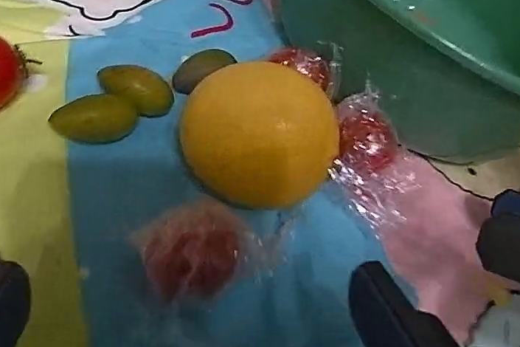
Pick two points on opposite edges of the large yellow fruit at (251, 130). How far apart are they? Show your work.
True size ≈ 5.4 cm
Endpoints: (188, 100), (328, 168)
Size in pixels = sqrt((328 - 188)^2 + (168 - 100)^2) = 156 px
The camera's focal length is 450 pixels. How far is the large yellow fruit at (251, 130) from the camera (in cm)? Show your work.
Depth = focal length * true size / size in pixels = 450 * 5.4 / 156 = 15.6 cm
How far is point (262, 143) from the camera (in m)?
0.146
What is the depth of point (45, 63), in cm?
19.3
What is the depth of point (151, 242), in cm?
13.4
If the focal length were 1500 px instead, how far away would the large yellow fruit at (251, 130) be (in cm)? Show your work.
Depth = focal length * true size / size in pixels = 1500 * 5.4 / 156 = 51.9 cm
